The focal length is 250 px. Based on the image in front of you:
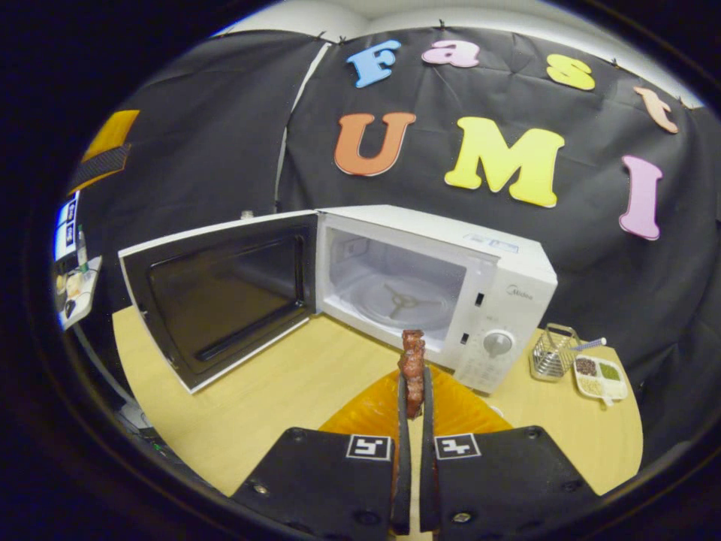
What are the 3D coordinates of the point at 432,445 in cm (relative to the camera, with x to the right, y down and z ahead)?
(2.1, 7.0, 6.0)

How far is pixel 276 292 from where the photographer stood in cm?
42.2

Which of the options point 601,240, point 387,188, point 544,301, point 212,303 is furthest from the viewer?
point 387,188

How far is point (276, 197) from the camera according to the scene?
38.03 inches

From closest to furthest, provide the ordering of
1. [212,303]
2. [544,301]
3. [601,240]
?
1. [544,301]
2. [212,303]
3. [601,240]

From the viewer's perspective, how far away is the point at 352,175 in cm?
80.1

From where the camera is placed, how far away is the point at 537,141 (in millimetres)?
458

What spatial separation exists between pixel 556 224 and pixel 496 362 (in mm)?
519

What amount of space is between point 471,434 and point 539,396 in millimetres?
415

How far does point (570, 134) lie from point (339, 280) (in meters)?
0.83

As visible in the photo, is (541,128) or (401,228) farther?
(541,128)

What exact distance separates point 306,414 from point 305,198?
2.774 feet

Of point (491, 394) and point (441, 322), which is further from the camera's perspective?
point (441, 322)

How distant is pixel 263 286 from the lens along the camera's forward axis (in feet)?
1.29

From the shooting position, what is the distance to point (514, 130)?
48.3cm

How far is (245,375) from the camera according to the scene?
339 mm

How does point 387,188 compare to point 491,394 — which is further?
point 387,188

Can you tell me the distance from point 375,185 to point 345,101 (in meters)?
0.42

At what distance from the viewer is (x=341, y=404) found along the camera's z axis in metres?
0.30

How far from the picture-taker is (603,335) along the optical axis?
442 millimetres

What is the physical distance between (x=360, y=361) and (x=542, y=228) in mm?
620

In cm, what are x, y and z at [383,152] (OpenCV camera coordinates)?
(6.0, -45.1, 71.8)

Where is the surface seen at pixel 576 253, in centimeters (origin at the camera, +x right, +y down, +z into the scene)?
(60.7, -6.1, 47.8)
